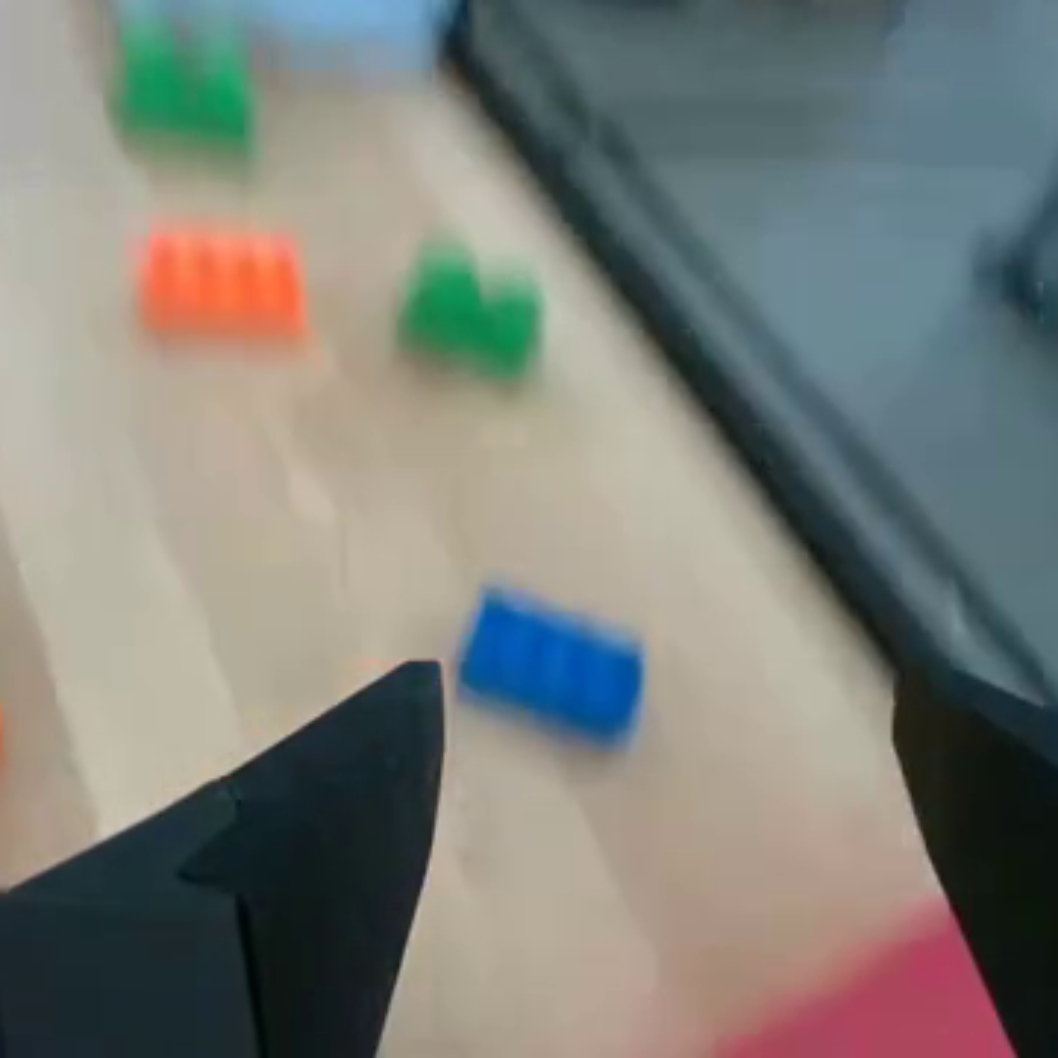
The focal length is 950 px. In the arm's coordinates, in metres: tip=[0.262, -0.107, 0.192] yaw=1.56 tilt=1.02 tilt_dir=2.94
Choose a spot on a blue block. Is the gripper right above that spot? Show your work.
Blue block: at (545, 662)
Going straight down, the gripper lands at: (401, 1012)
Gap right in the picture: about 0.036 m
Gap up in the picture: about 0.110 m
Picture right, in the arm's axes = (cos(yaw), sin(yaw)) = (cos(1.56), sin(1.56)) = (0.011, 1.000)
Picture up, in the arm's axes = (-sin(yaw), cos(yaw)) = (-1.000, 0.011)
Move = gap right * picture right + gap up * picture up = 0.036 * (0.011, 1.000) + 0.110 * (-1.000, 0.011) = (-0.110, 0.037) m
New position = tip + move = (0.262, -0.107) + (-0.110, 0.037) = (0.152, -0.070) m
Length of the move = sqrt((-0.110)^2 + 0.037^2) = 0.116 m
Lined up (within 0.02 m)? 0.116 >= 0.02, so no
